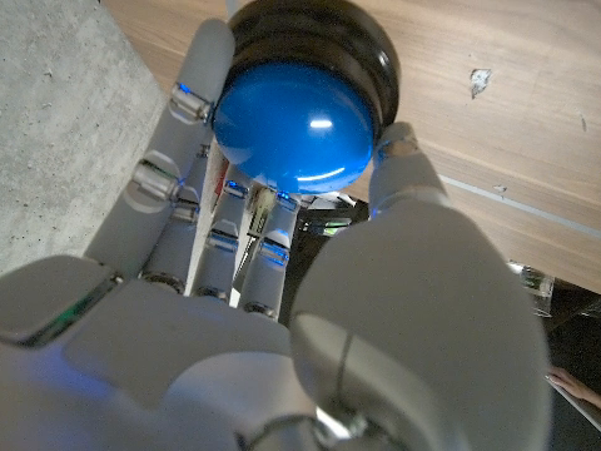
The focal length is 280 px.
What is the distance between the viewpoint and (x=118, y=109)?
1.541 feet

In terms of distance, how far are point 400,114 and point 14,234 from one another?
56.5 cm

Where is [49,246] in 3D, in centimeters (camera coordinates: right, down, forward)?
(-42.6, 3.2, 41.6)

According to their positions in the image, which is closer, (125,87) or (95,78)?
(95,78)

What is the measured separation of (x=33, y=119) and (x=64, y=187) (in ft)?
0.371

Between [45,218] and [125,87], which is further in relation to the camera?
[125,87]

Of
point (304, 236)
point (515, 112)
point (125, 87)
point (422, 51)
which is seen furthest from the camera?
point (304, 236)

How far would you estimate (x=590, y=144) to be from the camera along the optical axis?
33.3cm

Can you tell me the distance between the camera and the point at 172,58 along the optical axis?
17.38 inches

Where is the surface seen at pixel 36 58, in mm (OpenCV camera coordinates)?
(-334, -197, 313)

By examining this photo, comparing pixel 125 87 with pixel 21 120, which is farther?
pixel 125 87

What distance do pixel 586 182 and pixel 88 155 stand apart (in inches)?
28.18

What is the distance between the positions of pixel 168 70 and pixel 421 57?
413 mm

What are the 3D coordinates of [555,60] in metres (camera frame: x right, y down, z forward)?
(0.205, -0.124, 0.263)

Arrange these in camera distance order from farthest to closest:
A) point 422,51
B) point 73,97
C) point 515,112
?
1. point 73,97
2. point 515,112
3. point 422,51

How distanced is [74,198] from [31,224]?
7.8 centimetres

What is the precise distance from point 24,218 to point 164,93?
35.2 cm

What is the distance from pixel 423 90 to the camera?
1.105ft

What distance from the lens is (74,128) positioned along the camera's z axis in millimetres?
394

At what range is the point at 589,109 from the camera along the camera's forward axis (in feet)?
0.970

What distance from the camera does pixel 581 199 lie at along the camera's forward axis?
1.404ft

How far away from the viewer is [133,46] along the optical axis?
1.470 feet

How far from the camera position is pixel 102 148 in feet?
1.519
